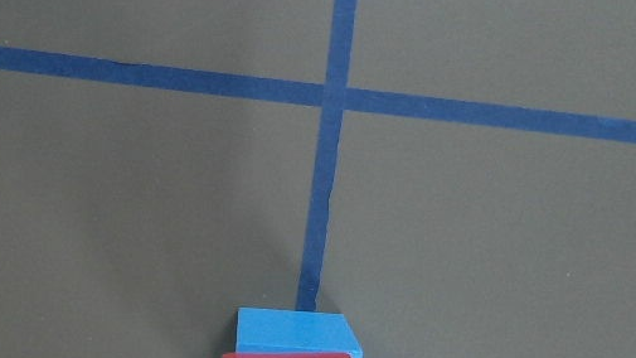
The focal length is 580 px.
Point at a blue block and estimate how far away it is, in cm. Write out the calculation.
Location: (266, 330)
Edges: (239, 325), (359, 345)
Apparent size = √((359 - 239)² + (345 - 325)²) = 122 px
True size ≈ 5.2 cm
Depth = focal length · true size / apparent size = 580 · 5.2 / 122 = 24.7 cm
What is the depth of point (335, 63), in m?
0.262
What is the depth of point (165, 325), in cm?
27.8
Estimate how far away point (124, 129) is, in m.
0.266
